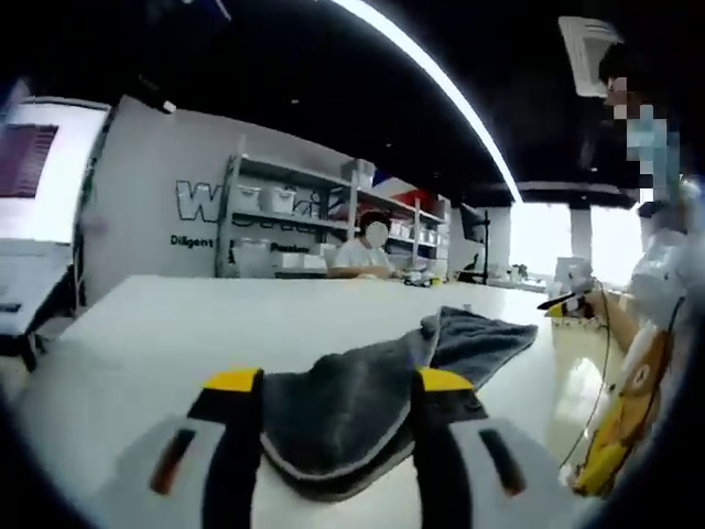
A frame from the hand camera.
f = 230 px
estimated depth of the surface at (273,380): 20.0 centimeters.
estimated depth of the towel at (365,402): 19.5 centimeters.
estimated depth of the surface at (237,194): 200.3 centimeters.
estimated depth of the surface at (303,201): 309.3 centimeters.
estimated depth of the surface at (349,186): 284.6 centimeters.
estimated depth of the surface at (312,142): 310.9 centimeters.
